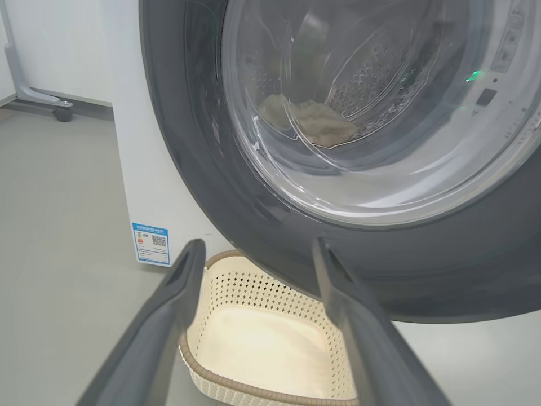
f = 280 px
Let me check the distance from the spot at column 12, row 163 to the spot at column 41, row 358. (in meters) Approximately 0.523 m.
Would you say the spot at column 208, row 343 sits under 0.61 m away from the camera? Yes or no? Yes.
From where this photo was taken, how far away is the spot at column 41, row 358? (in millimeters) Approximately 371 mm.
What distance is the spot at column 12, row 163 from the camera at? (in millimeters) Approximately 636 mm.
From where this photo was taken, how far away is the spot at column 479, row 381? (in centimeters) Approximately 53.9 cm.
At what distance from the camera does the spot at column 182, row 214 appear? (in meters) Approximately 0.420 m.
